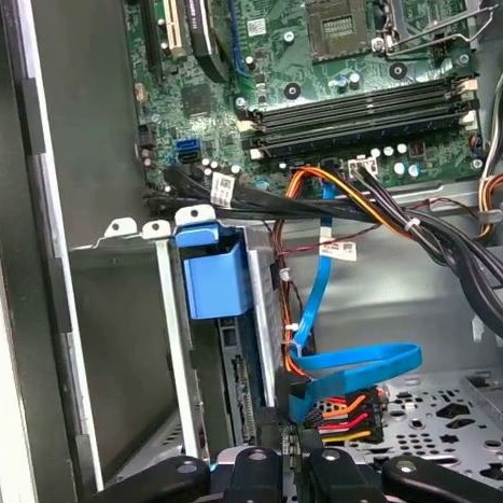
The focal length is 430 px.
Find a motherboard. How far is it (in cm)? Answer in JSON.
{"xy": [255, 88], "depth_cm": 31.5}
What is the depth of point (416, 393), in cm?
31.1
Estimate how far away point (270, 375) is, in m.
0.190
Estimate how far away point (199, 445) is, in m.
0.191
